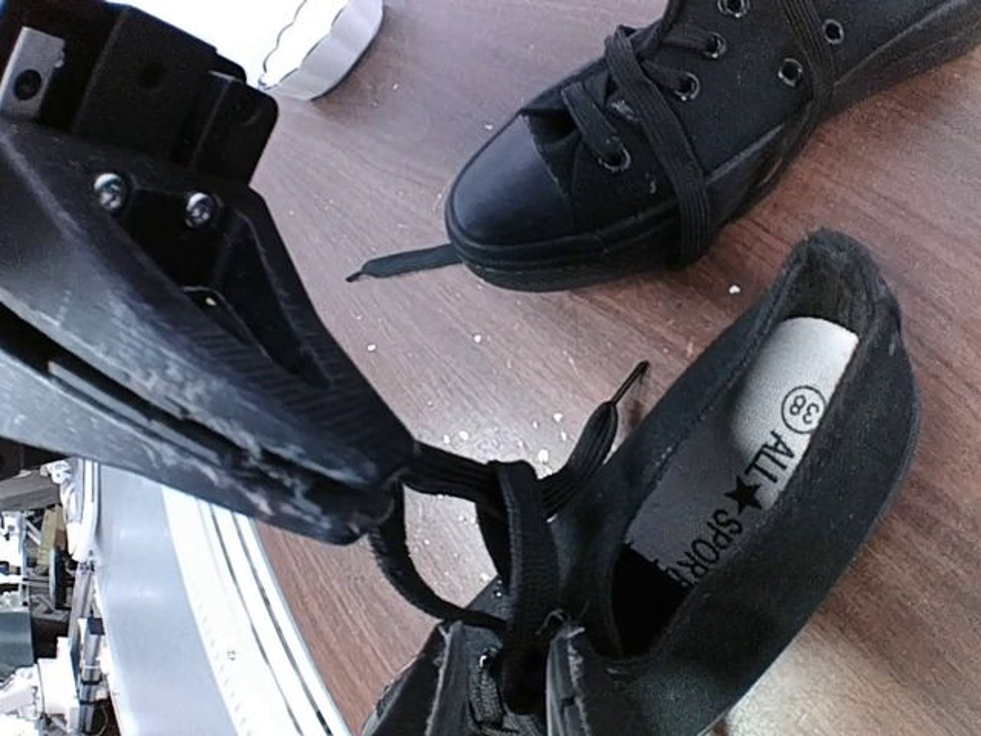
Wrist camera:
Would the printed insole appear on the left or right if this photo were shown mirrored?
Left.
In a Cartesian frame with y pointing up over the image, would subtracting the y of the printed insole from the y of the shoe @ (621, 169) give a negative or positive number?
Positive.
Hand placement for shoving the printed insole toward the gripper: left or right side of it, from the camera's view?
Right.
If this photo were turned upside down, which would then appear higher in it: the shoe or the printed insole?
The printed insole.
